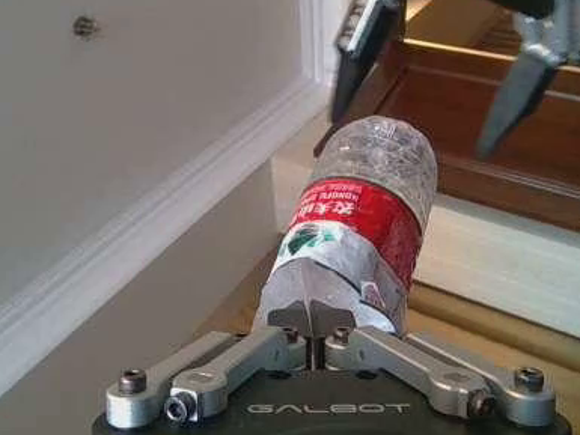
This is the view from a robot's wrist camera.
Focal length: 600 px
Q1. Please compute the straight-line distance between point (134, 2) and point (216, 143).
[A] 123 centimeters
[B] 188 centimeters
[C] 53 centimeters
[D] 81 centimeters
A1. D

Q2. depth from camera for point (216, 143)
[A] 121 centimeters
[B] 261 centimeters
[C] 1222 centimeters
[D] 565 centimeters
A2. B

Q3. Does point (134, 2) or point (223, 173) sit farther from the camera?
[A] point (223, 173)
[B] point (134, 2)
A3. A

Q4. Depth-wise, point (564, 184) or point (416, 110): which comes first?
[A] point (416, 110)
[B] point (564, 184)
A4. B

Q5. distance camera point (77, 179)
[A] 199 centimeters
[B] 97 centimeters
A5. A

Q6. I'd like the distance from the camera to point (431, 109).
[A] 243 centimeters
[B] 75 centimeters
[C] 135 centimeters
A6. A

